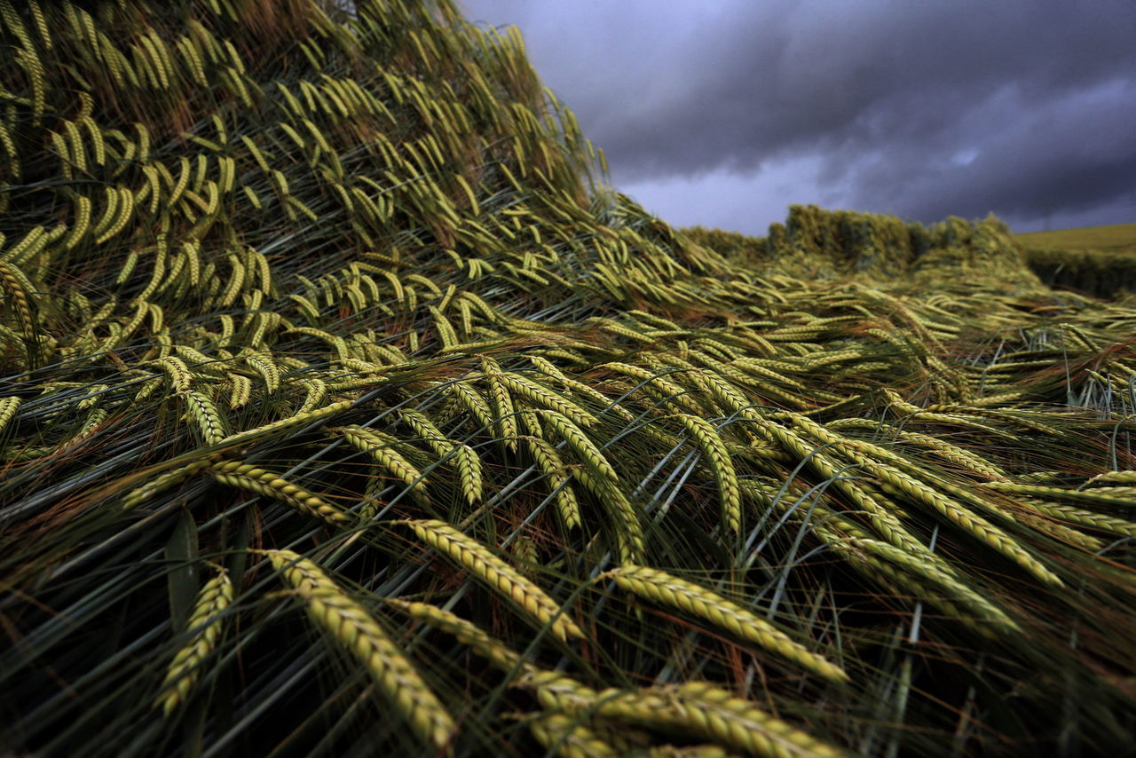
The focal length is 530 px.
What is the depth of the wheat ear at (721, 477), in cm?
28.3
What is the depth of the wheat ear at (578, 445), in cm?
28.8
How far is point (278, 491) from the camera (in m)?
0.27
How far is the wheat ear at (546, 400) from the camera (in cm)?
34.4
